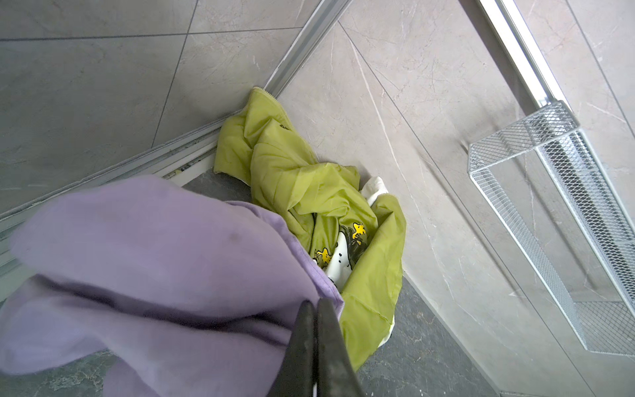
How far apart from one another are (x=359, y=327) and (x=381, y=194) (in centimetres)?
24.3

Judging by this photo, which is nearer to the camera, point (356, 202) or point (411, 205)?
point (356, 202)

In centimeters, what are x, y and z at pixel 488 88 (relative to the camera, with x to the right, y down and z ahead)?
(30.0, -16.5, 38.8)

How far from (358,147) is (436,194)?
20.9 centimetres

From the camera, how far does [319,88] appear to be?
1.674 feet

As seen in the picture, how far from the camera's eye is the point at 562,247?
46.5 centimetres

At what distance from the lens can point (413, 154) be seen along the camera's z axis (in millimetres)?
496

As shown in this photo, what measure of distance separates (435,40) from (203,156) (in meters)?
0.45

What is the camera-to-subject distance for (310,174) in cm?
33.6

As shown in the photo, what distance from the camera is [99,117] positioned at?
241 millimetres

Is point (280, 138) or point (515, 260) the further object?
point (515, 260)

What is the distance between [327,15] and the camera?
42.3 cm

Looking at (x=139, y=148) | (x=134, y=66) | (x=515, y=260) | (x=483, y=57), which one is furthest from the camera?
(x=515, y=260)

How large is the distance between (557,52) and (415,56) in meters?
0.20

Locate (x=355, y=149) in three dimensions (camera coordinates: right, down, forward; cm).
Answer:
(9.4, -9.1, 54.7)

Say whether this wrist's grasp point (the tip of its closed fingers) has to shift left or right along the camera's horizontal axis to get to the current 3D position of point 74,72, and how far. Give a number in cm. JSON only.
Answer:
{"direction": "left", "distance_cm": 20.1}

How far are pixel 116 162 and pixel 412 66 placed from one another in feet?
1.70

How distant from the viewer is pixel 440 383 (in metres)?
0.55

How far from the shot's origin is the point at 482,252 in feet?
1.79

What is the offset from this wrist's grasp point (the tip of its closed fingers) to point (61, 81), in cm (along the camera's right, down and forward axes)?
(-21.0, -13.3, 8.7)

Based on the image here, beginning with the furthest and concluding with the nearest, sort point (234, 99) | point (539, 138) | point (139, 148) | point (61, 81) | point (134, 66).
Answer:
1. point (234, 99)
2. point (139, 148)
3. point (539, 138)
4. point (134, 66)
5. point (61, 81)

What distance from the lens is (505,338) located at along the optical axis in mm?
647

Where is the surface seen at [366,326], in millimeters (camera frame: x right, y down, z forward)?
(76, 198, 343)

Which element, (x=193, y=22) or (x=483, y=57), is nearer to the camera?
(x=193, y=22)

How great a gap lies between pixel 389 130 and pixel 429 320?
0.52 metres

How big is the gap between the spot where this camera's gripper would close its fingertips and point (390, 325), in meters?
0.38

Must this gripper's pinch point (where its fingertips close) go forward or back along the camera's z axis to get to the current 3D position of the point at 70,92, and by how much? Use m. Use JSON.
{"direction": "forward", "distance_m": 0.100}
